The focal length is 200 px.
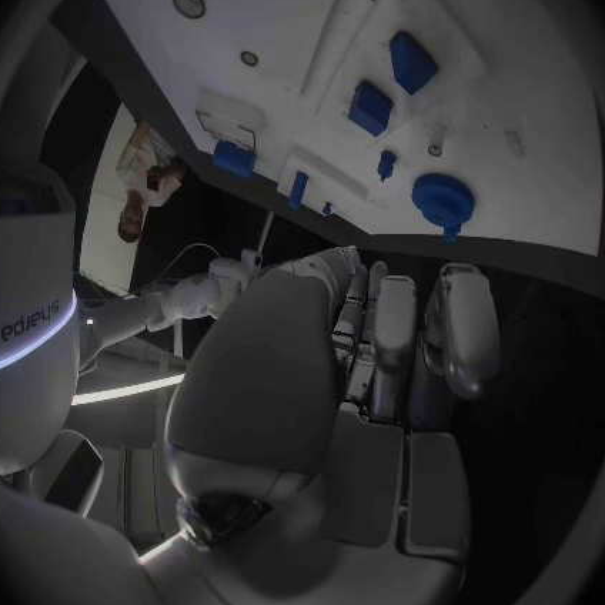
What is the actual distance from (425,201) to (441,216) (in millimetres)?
19

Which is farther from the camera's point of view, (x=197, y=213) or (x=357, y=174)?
(x=197, y=213)

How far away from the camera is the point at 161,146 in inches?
34.35

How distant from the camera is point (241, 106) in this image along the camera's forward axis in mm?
146

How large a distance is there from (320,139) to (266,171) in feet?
0.535

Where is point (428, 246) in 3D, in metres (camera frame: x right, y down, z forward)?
(0.241, -0.084, 0.316)

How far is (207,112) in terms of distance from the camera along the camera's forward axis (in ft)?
0.458

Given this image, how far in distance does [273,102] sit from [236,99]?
4.1 cm

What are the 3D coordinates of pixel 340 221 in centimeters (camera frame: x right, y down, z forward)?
(9.3, -15.8, 45.3)

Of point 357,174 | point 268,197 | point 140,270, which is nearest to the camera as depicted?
point 357,174

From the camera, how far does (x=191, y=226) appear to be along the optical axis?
116.0 centimetres

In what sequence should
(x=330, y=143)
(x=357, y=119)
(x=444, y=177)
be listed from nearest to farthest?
(x=357, y=119)
(x=444, y=177)
(x=330, y=143)

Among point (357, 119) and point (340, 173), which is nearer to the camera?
point (357, 119)

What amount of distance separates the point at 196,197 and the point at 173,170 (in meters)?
0.245

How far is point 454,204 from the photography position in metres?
0.137

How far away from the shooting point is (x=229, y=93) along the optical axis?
13.2 centimetres

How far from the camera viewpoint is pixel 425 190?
147 mm

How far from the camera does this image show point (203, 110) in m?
0.138

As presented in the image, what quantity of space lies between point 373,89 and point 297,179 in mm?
153

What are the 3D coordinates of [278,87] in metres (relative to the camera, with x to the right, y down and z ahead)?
(-0.017, -0.127, 0.108)

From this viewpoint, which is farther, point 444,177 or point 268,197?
point 268,197

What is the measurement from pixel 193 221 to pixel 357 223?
1.199 metres

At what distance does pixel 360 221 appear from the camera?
370mm
